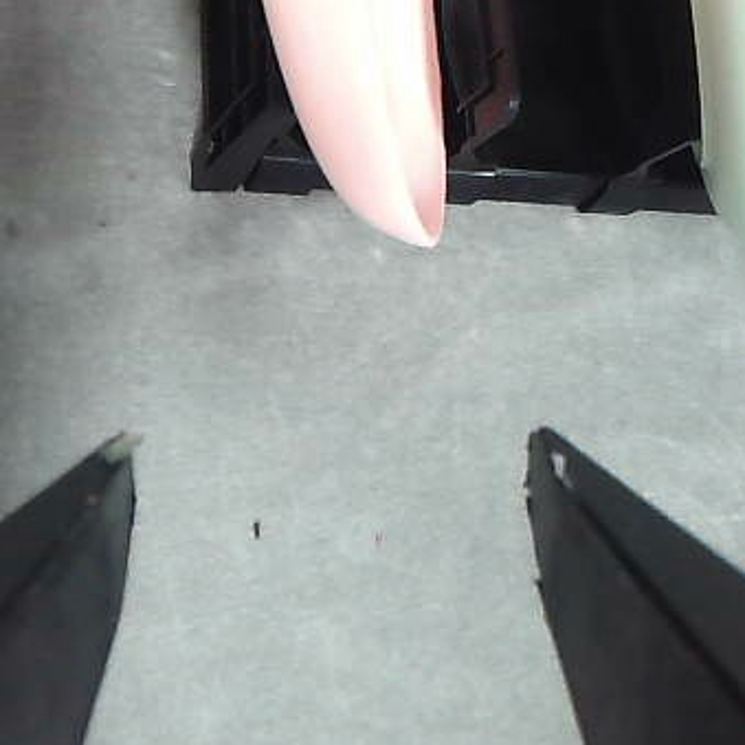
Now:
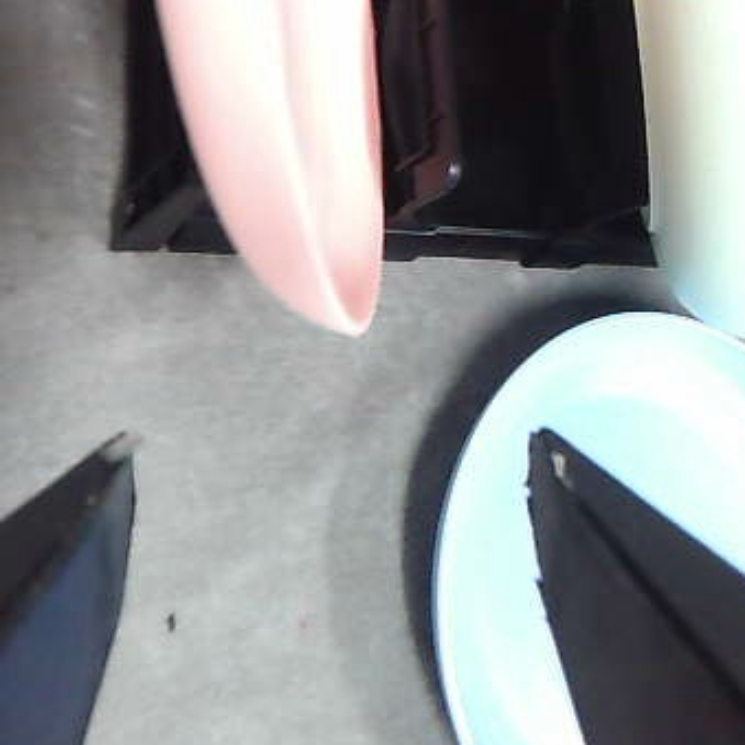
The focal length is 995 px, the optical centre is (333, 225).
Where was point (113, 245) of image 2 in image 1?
[194, 185]
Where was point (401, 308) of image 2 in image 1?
[462, 249]
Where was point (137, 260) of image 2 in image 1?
[216, 199]
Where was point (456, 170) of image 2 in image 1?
[515, 104]
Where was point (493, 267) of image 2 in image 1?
[550, 211]
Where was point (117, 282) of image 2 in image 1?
[200, 219]
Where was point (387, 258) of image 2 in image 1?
[449, 198]
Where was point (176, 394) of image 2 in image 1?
[255, 322]
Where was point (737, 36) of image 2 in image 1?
out of view
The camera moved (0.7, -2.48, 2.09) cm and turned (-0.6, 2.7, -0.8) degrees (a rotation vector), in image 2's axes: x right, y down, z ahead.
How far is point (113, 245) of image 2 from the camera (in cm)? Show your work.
Match in image 1: (194, 185)
Lens distortion: small
Corrected for the turn = (194, 185) rotated by (0.6, -2.7, 0.8) degrees = (146, 172)
Shift in y = 172 - 245 = -73 px
Pixels from centre = 172 - 225 = -53 px
Depth = (focal length * move down - pixels from centre * move ahead) / shift = (995 * (-2.48) - (-53) * 2.09) / (-73) = (-2467.6 - (-110.77)) / (-73) = -2356.83 / (-73) = 32.3 cm
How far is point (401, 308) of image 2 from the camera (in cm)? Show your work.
Match in image 1: (462, 249)
Lens distortion: small
Corrected for the turn = (462, 249) rotated by (0.6, -2.7, 0.8) degrees = (414, 240)
Shift in y = 240 - 308 = -68 px
Pixels from centre = 240 - 225 = 15 px
Depth = (focal length * move down - pixels from centre * move ahead) / shift = (995 * (-2.48) - 15 * 2.09) / (-68) = (-2467.6 - 31.35) / (-68) = -2498.95 / (-68) = 36.7 cm
